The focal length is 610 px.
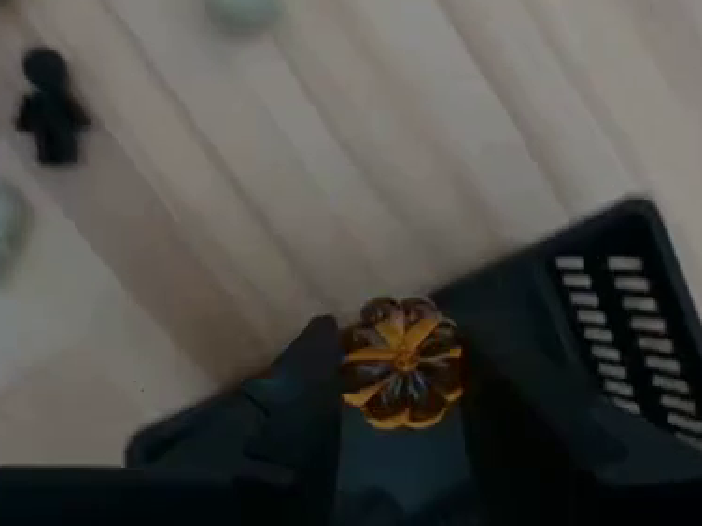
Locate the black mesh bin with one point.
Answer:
(611, 349)

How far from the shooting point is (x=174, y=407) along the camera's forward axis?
200mm

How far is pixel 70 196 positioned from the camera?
189mm

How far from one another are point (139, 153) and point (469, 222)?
113mm

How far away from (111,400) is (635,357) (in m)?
0.167

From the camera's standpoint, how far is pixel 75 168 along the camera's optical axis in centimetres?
18.8

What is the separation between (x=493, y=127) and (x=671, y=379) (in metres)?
0.098

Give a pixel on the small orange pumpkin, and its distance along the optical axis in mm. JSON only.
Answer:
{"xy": [400, 366], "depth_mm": 99}

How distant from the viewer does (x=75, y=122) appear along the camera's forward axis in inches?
7.16

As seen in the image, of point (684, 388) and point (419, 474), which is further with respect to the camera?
point (419, 474)

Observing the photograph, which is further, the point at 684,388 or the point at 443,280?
the point at 443,280

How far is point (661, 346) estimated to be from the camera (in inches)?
7.13

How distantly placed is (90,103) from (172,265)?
5.7 centimetres

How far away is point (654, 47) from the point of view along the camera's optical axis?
0.220 meters

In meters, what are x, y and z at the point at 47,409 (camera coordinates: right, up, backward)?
(-0.097, -0.047, -0.193)

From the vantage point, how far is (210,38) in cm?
19.2

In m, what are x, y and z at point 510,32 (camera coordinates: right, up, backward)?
(0.055, 0.080, -0.210)

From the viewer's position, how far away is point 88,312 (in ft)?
0.631
